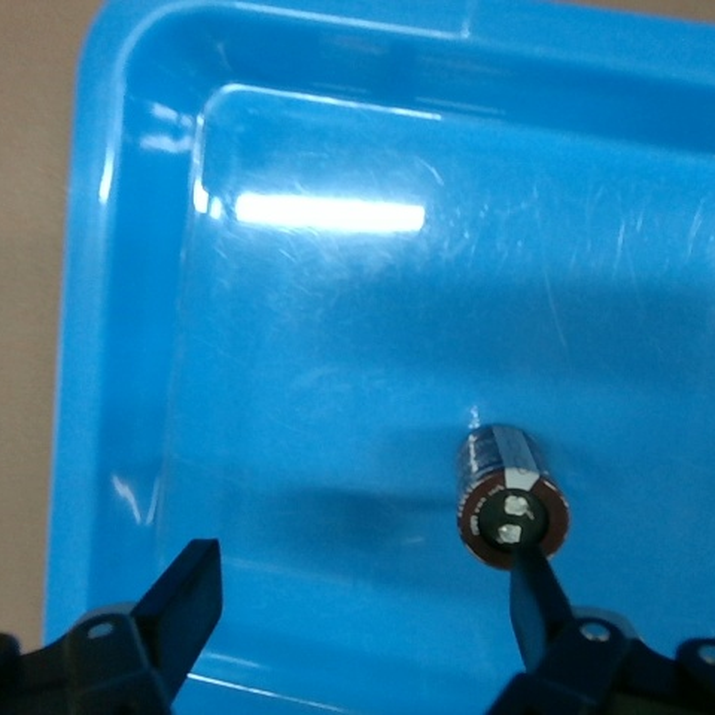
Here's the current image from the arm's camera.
In the unaltered camera image, is the capacitor to the right or left of the gripper?
Right
Going by the picture, should the capacitor be shifted left or right to make it more off-centre?
Right
